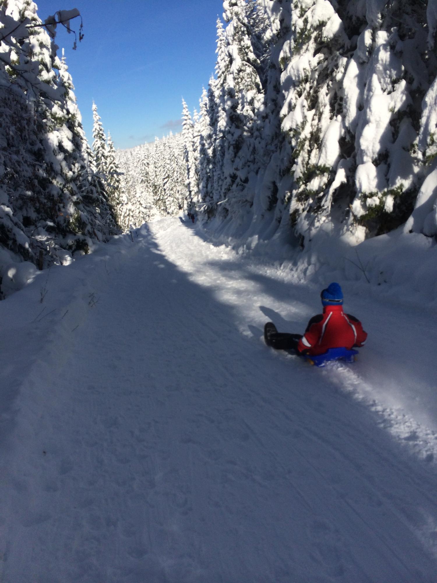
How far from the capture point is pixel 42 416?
3.79 m

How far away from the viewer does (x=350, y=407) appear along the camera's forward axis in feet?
12.0

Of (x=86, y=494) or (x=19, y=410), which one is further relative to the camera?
(x=19, y=410)

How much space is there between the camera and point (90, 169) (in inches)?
748

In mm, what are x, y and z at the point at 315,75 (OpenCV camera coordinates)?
(2997, -6674, 10383)

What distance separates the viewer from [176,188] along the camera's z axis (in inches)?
2844

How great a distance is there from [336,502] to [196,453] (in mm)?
1282

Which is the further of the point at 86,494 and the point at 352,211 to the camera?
the point at 352,211

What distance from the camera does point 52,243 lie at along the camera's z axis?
12.0 m

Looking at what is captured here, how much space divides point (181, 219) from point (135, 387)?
179 ft

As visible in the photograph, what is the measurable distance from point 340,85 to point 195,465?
10.8 metres

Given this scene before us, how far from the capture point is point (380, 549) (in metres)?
2.16

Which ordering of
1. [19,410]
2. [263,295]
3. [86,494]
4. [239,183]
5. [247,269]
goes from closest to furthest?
1. [86,494]
2. [19,410]
3. [263,295]
4. [247,269]
5. [239,183]

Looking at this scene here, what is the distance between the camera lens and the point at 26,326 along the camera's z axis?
6.10 meters

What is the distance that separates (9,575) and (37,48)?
17222mm

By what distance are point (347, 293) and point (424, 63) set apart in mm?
5700

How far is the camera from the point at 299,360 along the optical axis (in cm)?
487

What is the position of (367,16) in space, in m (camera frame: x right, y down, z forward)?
(3.59, -6.62, 8.09)

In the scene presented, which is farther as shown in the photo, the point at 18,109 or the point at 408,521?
the point at 18,109

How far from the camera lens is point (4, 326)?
6.05 metres

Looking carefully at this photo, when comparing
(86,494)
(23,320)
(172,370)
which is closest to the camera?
(86,494)

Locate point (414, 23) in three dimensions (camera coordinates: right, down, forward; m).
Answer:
(4.43, -6.06, 7.60)

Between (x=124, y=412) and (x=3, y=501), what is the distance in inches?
60.8
